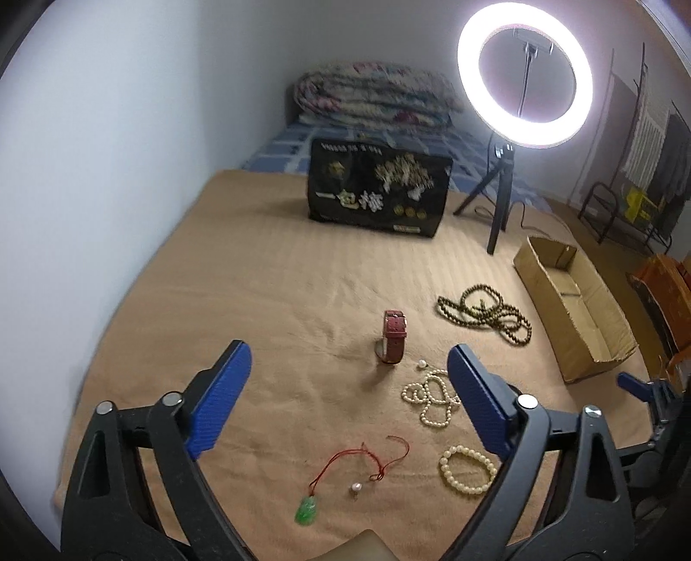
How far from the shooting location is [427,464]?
201mm

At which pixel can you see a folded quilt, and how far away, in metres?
(376, 97), 0.956 metres

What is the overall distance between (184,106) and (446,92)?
1.004 meters

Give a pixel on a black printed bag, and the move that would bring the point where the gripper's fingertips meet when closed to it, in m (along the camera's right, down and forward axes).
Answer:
[378,193], offset (0.054, -0.166, 0.300)

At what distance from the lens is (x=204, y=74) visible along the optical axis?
0.388 meters

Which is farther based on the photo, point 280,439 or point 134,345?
point 134,345

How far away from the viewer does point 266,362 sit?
0.885ft

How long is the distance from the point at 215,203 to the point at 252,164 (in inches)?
10.86

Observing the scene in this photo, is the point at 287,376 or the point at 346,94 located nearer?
the point at 287,376

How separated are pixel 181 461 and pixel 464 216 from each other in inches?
23.72

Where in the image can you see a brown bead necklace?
(484,308)

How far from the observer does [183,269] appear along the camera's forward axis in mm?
352

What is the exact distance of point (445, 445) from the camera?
0.215 meters

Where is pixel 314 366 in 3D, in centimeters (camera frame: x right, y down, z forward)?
(-3.4, 10.1, 27.4)

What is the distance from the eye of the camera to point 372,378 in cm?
26.9

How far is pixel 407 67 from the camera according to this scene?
0.881 m

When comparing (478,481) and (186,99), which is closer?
(478,481)

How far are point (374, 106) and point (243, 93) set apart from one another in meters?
0.611

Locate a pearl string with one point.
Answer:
(429, 396)

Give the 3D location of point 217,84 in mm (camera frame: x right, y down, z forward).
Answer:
(-299, -437, 449)

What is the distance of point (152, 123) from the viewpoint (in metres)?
0.298

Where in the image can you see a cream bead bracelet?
[469,469]

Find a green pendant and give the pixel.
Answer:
(306,511)
